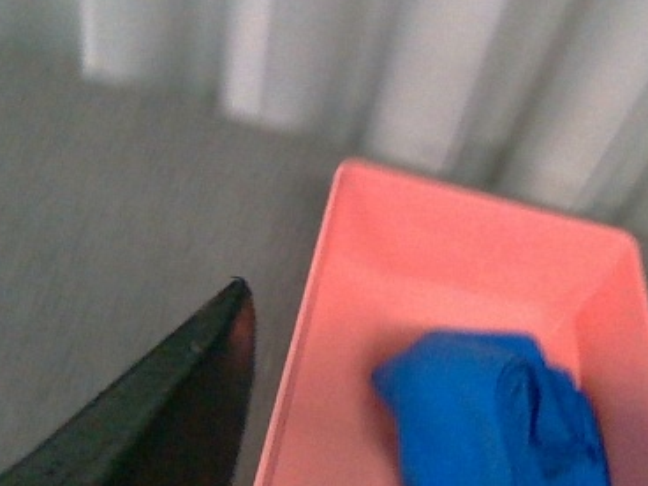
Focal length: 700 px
Which way should you move, and how far in each direction, so you point directly at the bright blue towel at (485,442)? In cm, please. -> right by 2.8 / down by 29.2
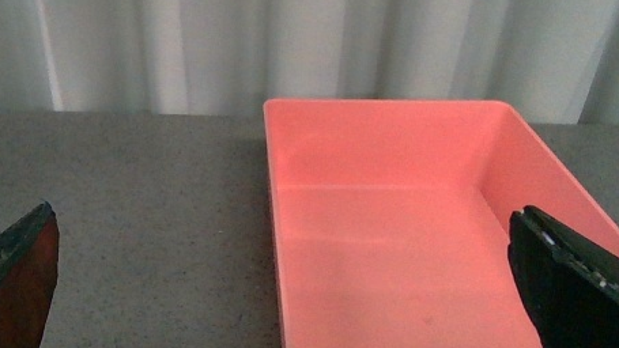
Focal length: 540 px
Which way should you move, and how far in each direction, so you point directly at the bin at (406,271)? In cm, please. -> right by 14.6 / down by 30.1
